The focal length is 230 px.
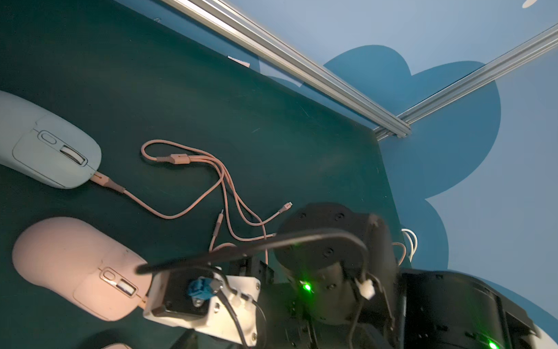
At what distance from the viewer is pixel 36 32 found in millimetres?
261

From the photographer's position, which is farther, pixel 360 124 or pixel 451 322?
pixel 360 124

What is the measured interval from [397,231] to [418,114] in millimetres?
345

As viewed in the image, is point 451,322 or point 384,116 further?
point 384,116

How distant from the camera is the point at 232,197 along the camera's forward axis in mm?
345

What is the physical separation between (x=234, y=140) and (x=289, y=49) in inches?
8.19

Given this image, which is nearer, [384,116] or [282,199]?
[282,199]

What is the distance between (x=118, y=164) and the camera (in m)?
0.264

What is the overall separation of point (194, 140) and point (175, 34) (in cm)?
16.9

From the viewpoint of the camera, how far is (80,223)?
195 millimetres

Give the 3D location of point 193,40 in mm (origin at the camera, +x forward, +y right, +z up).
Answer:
(405, -142, 205)

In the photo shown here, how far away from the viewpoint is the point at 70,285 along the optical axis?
16.8 cm

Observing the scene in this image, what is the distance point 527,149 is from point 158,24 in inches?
32.35

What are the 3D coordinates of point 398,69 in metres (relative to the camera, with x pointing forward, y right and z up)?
(0.585, 0.292, 0.236)

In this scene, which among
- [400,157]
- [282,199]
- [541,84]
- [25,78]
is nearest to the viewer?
[25,78]

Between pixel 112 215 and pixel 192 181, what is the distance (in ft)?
0.324

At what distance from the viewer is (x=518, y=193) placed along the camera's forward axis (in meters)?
0.565

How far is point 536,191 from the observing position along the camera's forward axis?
544 mm

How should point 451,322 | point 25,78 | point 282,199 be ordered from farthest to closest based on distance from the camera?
point 282,199 > point 25,78 > point 451,322

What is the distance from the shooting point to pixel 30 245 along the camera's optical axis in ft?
0.557

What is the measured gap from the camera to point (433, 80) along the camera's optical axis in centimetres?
64.1

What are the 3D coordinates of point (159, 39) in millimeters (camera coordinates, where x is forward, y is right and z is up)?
(359, -176, 183)

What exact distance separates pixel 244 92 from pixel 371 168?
0.442 metres
